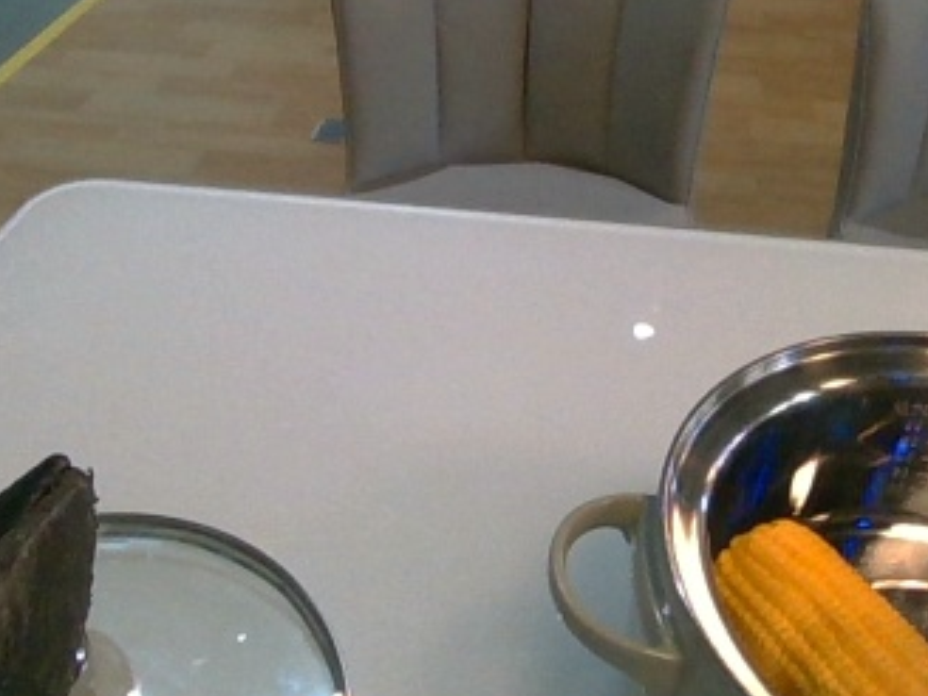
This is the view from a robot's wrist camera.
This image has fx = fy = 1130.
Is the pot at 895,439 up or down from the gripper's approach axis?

down

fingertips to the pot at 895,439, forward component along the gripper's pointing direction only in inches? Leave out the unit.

11.6

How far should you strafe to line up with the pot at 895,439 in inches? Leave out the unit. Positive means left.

-7.1

